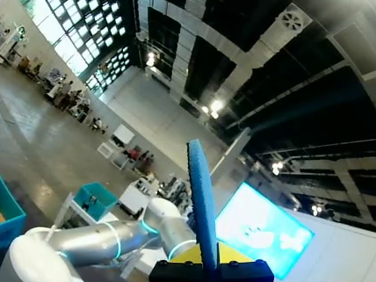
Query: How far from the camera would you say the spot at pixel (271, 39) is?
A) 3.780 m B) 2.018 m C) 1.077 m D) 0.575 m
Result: A
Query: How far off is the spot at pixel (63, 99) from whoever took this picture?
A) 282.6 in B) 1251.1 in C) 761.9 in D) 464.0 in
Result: A
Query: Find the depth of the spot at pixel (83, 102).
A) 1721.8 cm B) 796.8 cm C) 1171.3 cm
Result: B
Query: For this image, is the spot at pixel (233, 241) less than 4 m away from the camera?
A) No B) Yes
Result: B
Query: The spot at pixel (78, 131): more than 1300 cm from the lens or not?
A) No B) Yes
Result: A
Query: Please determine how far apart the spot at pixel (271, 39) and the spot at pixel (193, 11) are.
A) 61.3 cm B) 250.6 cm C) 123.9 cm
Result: B
